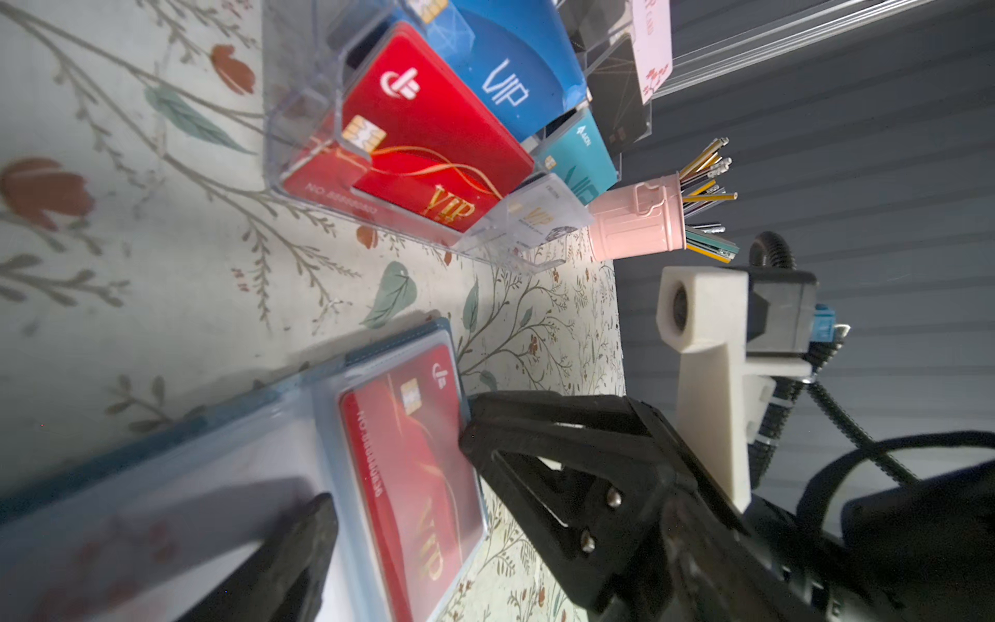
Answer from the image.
Prompt: Looking at the gripper, is the red VIP card seen at (402,418) off to its left or its right? Tell me briefly.
Response: Going by the photo, left.

Prompt: Work out how far the red VIP card seen at (402,418) is from the camera's viewpoint. Give it in mm. Tell me briefly.
Response: The depth is 125 mm.

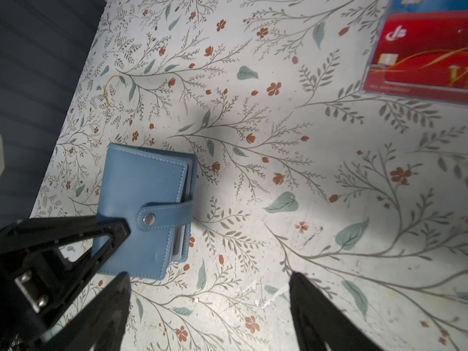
Prompt: Looking at the gripper, is the card holder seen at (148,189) off to its left or its right? Tell me briefly.
Response: Going by the photo, left.

Prompt: Work out how far the red credit card is from the camera's viewpoint. Give it in mm. Tell me briefly.
Response: The depth is 142 mm.

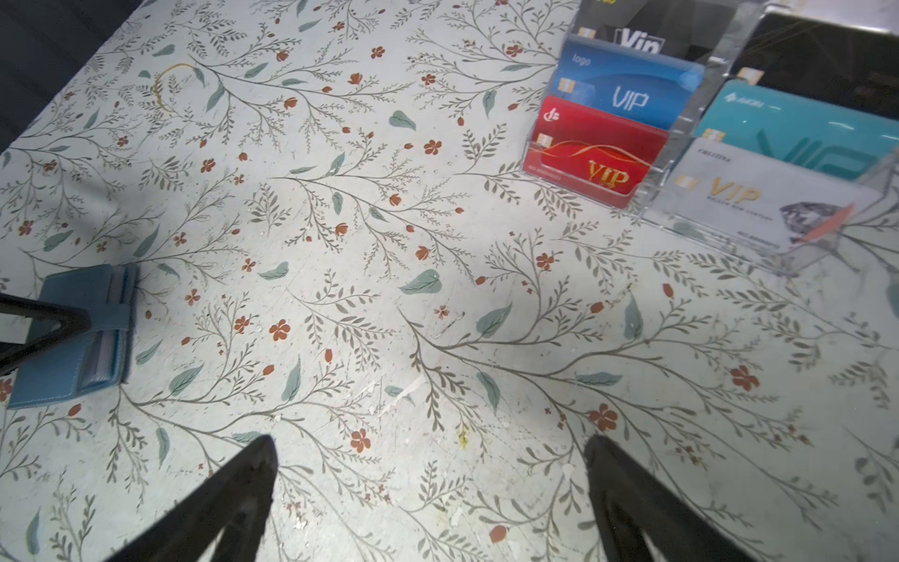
Prompt: Looking at the gripper, is the red credit card off to its left or its right? Tell me briefly.
Response: Going by the photo, right.

Prompt: Work out how far the red credit card is from the camera's viewpoint. Give it in mm. Tell me briefly.
Response: The depth is 231 mm.

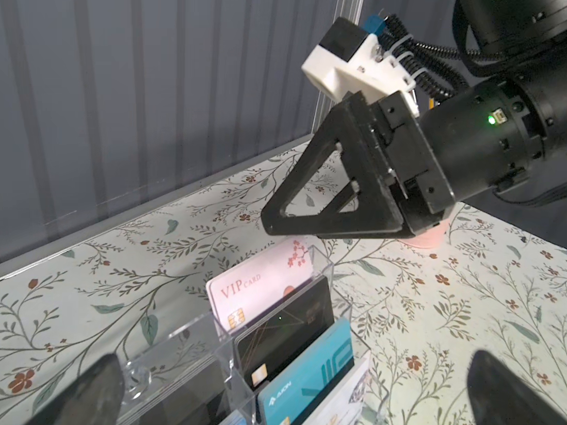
Prompt: Looking at the gripper, is the credit card seen at (270,343) off to its left or its right? Tell me briefly.
Response: Going by the photo, left.

Prompt: Work out how far the credit card seen at (270,343) is from the camera's viewpoint. Give it in mm. Tell me briefly.
Response: The depth is 220 mm.

